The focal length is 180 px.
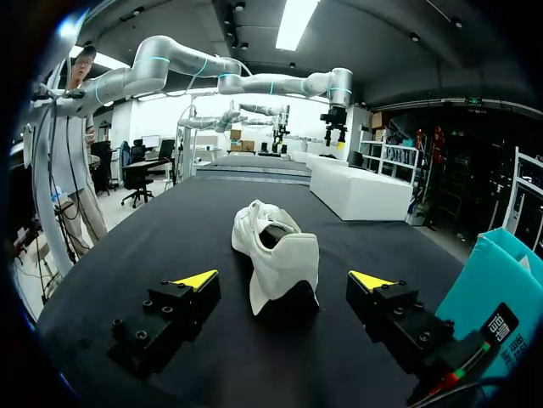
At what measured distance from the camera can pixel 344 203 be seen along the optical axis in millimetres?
541

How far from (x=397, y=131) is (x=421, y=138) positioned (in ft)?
2.229

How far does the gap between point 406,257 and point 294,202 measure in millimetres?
433

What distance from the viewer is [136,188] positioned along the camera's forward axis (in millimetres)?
2229

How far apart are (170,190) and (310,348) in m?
0.764

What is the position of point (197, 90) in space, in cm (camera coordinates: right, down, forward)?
(-239.0, -325.3, 367.2)

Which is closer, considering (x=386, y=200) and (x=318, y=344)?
(x=318, y=344)

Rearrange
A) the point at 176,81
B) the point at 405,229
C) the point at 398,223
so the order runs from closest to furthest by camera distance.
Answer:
the point at 405,229
the point at 398,223
the point at 176,81

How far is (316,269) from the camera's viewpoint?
183 mm

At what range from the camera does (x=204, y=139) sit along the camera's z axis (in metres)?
4.222

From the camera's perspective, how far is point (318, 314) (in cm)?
21.3

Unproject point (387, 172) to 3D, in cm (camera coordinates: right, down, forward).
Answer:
(263.1, -92.1, 394.8)

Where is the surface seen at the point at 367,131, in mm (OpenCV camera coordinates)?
(2464, -2292, 4494)

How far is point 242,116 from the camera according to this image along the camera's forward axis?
7.373 feet

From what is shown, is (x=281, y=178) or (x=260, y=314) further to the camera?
(x=281, y=178)

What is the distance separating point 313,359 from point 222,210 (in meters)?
0.468

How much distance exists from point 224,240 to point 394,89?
15.294ft

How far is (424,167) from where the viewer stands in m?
2.456

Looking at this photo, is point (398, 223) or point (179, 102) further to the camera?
point (179, 102)

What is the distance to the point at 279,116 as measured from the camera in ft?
5.257

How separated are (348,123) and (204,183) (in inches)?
195.56

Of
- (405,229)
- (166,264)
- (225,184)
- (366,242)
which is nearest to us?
(166,264)

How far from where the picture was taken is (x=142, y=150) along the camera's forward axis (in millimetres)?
3385
